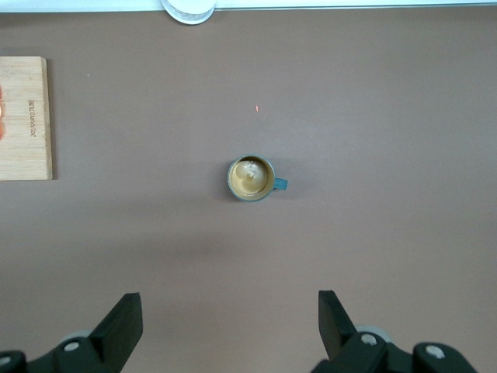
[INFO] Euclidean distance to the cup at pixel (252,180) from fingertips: 44 centimeters
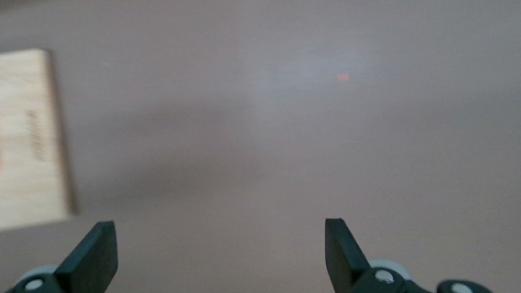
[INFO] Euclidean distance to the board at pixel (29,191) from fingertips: 43 centimeters
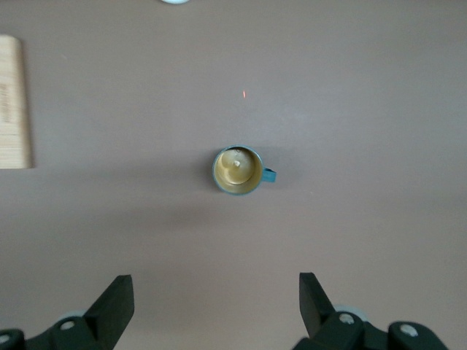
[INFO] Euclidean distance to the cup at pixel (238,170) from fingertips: 38 centimeters
